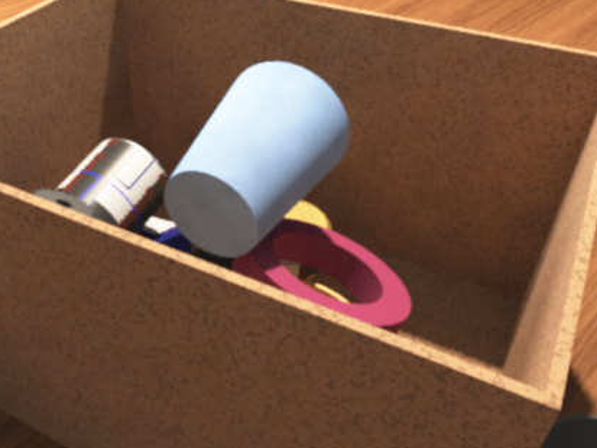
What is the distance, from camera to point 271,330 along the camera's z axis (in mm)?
273

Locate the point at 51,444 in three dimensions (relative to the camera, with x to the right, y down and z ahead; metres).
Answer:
(-0.171, 0.153, 0.440)

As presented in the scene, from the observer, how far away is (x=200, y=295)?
280mm

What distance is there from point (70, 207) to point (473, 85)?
0.974 feet

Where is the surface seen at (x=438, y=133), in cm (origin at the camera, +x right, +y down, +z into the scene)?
(10.6, -7.0, 52.6)

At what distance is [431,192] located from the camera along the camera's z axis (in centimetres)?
56.0

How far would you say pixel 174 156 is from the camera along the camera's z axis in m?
0.657

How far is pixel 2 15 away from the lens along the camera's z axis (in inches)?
39.85

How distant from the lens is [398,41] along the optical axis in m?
0.496

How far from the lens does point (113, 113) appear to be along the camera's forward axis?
614 mm

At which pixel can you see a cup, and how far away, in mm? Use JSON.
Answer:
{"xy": [256, 158], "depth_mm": 376}

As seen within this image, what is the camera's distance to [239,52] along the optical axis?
0.556 metres

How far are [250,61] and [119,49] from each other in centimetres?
13.2
